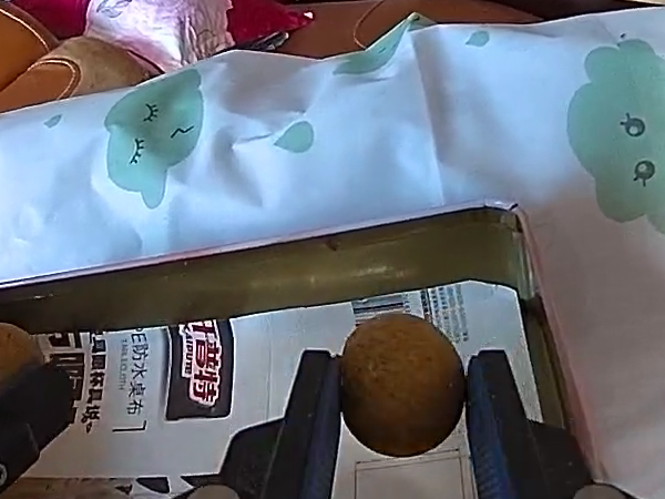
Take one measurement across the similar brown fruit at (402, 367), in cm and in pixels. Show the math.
Real size ≈ 2.6 cm
Edges: (402, 312), (402, 457)
Size in the image = 457 - 312 = 145 px
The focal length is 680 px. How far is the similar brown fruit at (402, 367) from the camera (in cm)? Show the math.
Depth = focal length × real size / size in the image = 680 × 2.6 / 145 = 12.2 cm
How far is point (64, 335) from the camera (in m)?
0.221
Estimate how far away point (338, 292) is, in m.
0.215
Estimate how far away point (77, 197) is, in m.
0.245
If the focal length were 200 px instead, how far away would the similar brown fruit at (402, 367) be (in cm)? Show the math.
Depth = focal length × real size / size in the image = 200 × 2.6 / 145 = 3.6 cm
